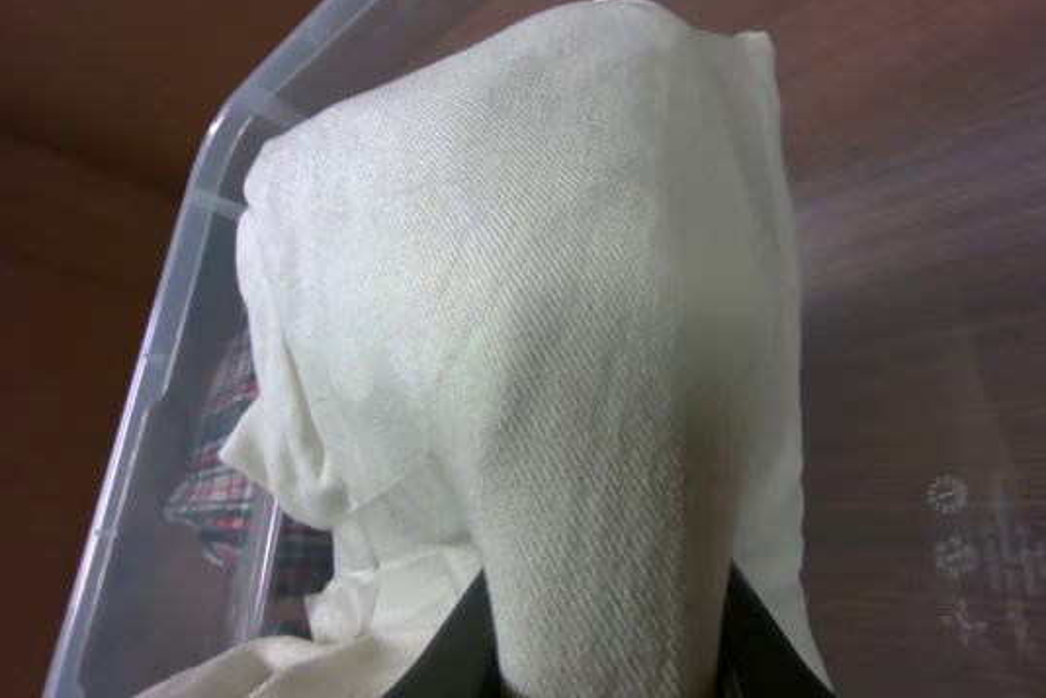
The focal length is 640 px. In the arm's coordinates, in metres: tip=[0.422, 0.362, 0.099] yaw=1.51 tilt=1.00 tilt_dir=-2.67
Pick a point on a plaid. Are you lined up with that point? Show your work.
Plaid: at (214, 495)
Going straight down, the gripper lands at: (861, 587)
Error right in the image ~ -0.157 m
Error up in the image ~ 0.025 m
Image right, in the arm's axes = (cos(yaw), sin(yaw)) = (cos(1.51), sin(1.51)) = (0.061, 0.998)
Image up, in the arm's axes = (-sin(yaw), cos(yaw)) = (-0.998, 0.061)
Move = error right * image right + error up * image up = -0.157 * (0.061, 0.998) + 0.025 * (-0.998, 0.061) = (-0.035, -0.155) m
Goal = tip + move = (0.422, 0.362) + (-0.035, -0.155) = (0.387, 0.207) m
Distance to move = sqrt((-0.035)**2 + (-0.155)**2) = 0.159 m
Lined up (within 0.02 m)? 0.159 >= 0.02, so no
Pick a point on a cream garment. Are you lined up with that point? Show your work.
Cream garment: at (517, 261)
Going straight down, the gripper lands at: (861, 587)
Error right in the image ~ 0.008 m, ignoring height (the point only appears left of the landing spot because of the viewpoint)
Error up in the image ~ 0.038 m
Image right, in the arm's axes = (cos(yaw), sin(yaw)) = (cos(1.51), sin(1.51)) = (0.061, 0.998)
Image up, in the arm's axes = (-sin(yaw), cos(yaw)) = (-0.998, 0.061)
Move = error right * image right + error up * image up = 0.008 * (0.061, 0.998) + 0.038 * (-0.998, 0.061) = (-0.037, 0.010) m
Goal = tip + move = (0.422, 0.362) + (-0.037, 0.010) = (0.385, 0.372) m
Distance to move = sqrt((-0.037)**2 + 0.010**2) = 0.038 m
Lined up (within 0.02 m)? 0.038 >= 0.02, so no
